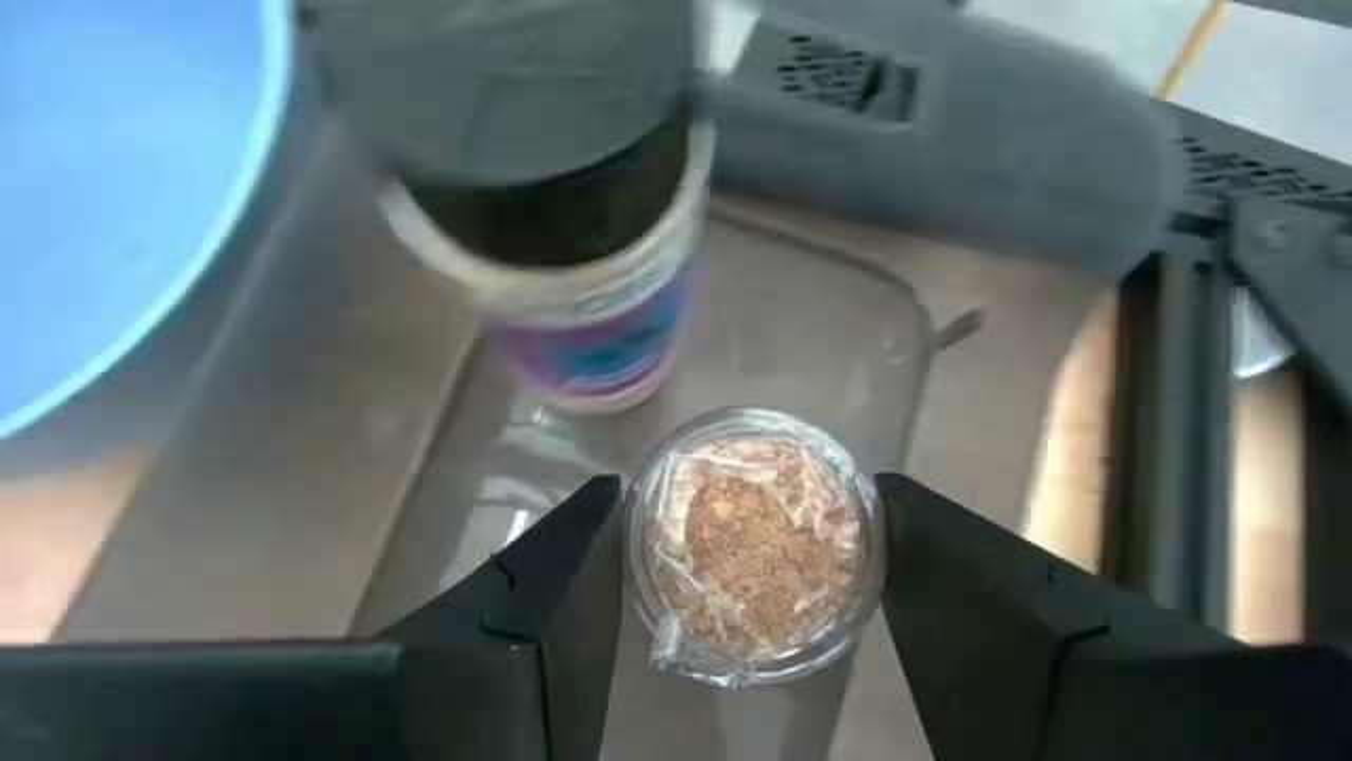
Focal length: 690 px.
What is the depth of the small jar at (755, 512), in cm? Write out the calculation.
Physical span ≈ 3.8 cm
Endpoints: (755, 409), (755, 683)
Span in the image = 683 - 409 = 274 px
Distance from the camera = focal length × physical span / span in the image = 690 × 3.8 / 274 = 9.6 cm
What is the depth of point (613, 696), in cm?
16.8
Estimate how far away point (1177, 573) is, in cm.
16.0
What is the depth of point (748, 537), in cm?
9.3
